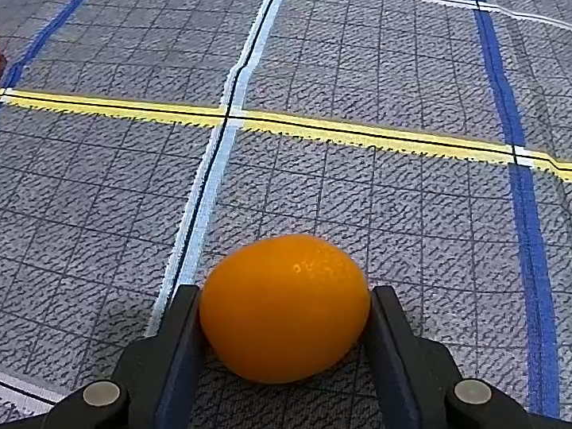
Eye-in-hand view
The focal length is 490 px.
Compared with the blue-grey checked cloth at (446, 50), is the small orange fruit at (285, 320) closer to the camera or farther from it?
Closer
In comparison with the small orange fruit at (285, 320), is the blue-grey checked cloth at (446, 50) positioned left or right in the photo?
Right
Is the small orange fruit at (285, 320) narrow enough to fit in the gripper, which opens to 2 inches? Answer yes or no.
Yes
